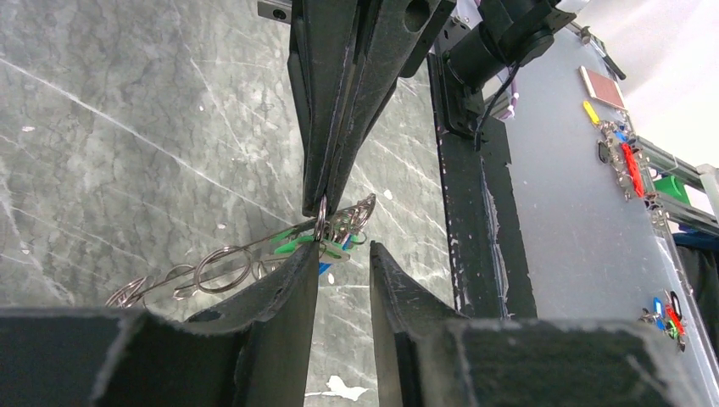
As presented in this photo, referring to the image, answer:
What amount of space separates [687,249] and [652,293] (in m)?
0.390

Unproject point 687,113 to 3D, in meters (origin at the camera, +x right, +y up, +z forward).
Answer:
(1.033, 0.291, 1.138)

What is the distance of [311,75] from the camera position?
12.1 cm

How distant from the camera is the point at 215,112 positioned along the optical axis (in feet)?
0.972

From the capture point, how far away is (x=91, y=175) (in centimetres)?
23.7

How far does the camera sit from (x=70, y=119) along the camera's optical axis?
0.242 metres

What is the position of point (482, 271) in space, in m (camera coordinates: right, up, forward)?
(0.133, -0.070, 0.390)

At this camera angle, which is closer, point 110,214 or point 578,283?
point 110,214

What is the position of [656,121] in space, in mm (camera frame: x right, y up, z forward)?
(979, 276, 1188)

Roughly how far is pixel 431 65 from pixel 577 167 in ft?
0.993

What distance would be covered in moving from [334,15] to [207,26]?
0.857ft

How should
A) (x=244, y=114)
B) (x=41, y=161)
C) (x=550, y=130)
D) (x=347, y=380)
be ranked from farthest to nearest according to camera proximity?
(x=550, y=130)
(x=244, y=114)
(x=347, y=380)
(x=41, y=161)

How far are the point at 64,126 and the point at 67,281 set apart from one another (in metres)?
0.102

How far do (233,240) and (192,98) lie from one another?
0.392 ft

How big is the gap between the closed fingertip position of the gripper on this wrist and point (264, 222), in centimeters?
15.3

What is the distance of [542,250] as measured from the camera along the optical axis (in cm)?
45.3

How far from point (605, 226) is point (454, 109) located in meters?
0.324

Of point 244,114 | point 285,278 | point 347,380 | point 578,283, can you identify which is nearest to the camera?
point 285,278

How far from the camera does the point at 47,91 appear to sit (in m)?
0.240

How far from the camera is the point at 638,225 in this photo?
0.624 m

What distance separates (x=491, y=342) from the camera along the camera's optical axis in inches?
1.28

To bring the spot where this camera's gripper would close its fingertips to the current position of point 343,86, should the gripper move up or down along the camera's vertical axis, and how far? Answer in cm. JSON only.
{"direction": "up", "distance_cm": 5.7}

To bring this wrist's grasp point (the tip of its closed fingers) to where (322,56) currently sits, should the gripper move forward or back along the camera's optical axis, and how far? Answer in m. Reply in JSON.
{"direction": "back", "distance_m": 0.032}

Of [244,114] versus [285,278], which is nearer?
[285,278]

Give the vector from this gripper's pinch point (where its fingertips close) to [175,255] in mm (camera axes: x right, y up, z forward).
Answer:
(-118, -16, 97)

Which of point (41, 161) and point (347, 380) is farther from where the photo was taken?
point (347, 380)

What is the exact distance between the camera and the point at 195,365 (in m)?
0.044
